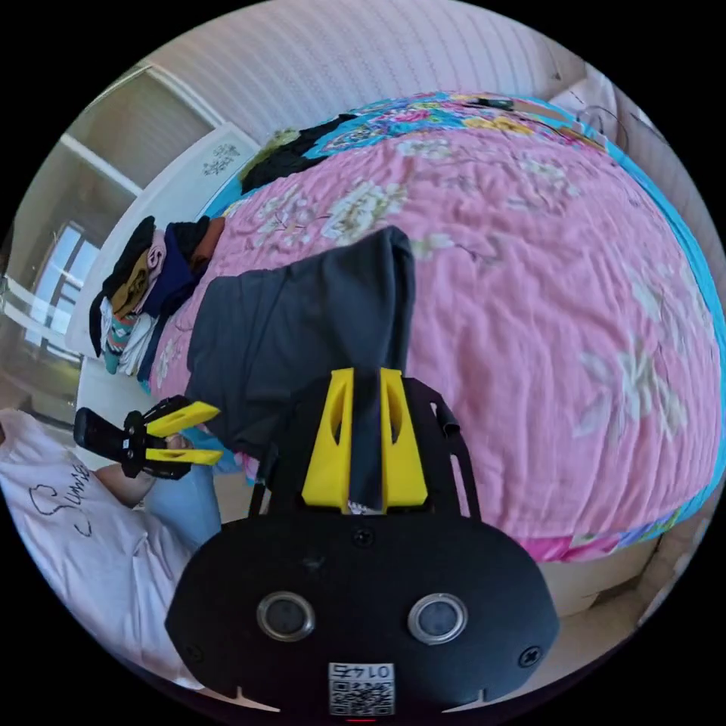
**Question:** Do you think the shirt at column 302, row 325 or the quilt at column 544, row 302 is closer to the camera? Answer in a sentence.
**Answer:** Weighing the shirt at column 302, row 325 against the quilt at column 544, row 302 for camera distance, the nearer is the quilt.

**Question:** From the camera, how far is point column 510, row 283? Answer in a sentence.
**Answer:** Point column 510, row 283 is at a depth of 19.5 centimeters.

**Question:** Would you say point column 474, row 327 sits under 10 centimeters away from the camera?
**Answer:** No.

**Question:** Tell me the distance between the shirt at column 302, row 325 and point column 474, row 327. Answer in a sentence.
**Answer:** Point column 474, row 327 lies at a distance from the shirt at column 302, row 325 of about 21.6 centimeters.

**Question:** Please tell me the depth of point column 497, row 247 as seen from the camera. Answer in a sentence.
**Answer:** The camera sees point column 497, row 247 at a depth of 21.3 centimeters.

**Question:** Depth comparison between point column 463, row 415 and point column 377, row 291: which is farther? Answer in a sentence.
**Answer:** Looking at point column 463, row 415 and point column 377, row 291, the one further back is point column 377, row 291.

